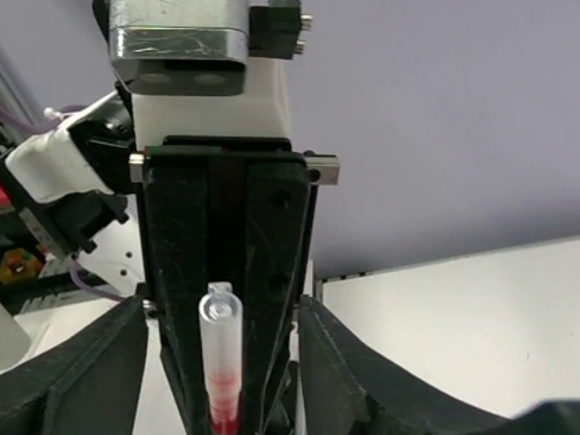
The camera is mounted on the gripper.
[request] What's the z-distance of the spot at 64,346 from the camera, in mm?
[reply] The spot at 64,346 sits about 100 mm away.
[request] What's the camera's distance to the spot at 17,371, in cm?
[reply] Roughly 8.8 cm.
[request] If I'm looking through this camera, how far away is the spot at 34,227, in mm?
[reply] I'd estimate 515 mm.
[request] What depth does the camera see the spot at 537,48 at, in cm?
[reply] 65.8 cm from the camera.
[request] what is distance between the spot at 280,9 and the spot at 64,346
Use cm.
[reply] Around 11.4 cm, point to point.
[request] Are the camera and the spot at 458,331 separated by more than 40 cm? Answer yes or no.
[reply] yes
